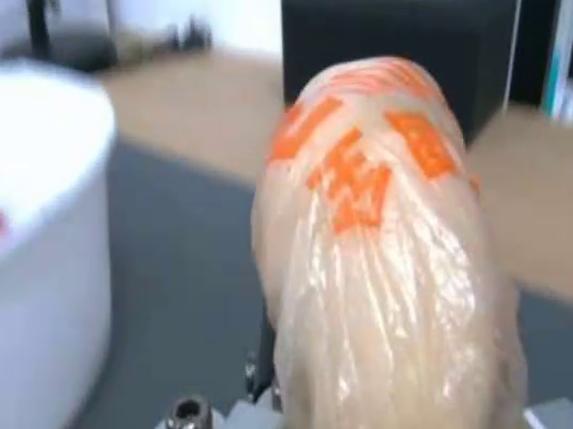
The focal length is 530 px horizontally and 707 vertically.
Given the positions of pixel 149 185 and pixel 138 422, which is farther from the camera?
pixel 149 185

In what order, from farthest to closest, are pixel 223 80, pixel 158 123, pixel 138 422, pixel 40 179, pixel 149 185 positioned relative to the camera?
pixel 223 80 → pixel 158 123 → pixel 149 185 → pixel 40 179 → pixel 138 422

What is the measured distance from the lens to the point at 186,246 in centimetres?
37.1

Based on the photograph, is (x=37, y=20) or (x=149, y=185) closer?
(x=149, y=185)

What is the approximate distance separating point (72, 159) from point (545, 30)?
0.576m

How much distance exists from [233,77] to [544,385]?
48.3cm

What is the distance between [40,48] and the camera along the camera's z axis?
695mm

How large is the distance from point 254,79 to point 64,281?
1.501 feet

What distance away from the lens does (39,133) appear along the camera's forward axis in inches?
12.69

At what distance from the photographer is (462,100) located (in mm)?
464

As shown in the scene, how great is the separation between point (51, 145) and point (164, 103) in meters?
0.287

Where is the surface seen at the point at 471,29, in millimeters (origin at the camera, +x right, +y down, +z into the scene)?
(155, -116, 442)

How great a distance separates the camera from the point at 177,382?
0.897 feet

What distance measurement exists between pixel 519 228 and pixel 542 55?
36.2 centimetres

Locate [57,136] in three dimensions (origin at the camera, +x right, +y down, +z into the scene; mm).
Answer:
(-133, -34, 313)

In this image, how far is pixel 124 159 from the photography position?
48.6 centimetres

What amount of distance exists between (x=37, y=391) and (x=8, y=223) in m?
0.146

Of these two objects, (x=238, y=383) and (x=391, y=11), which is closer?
(x=238, y=383)

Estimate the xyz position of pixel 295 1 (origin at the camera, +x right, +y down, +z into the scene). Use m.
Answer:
(0.009, -0.155, 0.523)

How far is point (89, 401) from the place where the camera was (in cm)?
26.8

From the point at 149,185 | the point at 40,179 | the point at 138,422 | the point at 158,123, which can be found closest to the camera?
the point at 138,422

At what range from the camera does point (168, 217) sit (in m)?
0.401

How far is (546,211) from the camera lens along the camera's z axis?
384 millimetres
